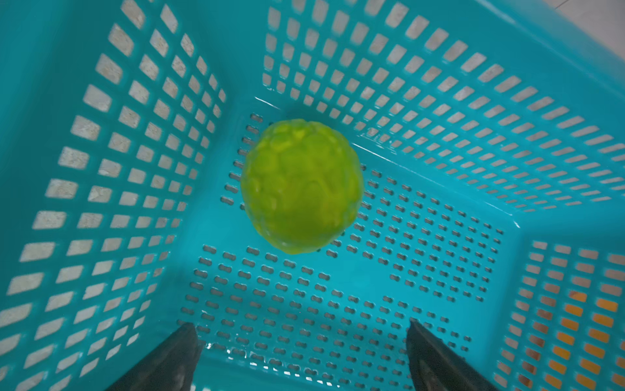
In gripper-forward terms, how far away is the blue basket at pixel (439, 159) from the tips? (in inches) 3.9 inches
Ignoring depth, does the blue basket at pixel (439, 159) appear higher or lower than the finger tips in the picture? higher
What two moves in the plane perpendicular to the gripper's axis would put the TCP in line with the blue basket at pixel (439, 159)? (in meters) right 0.103 meters, up 0.043 meters
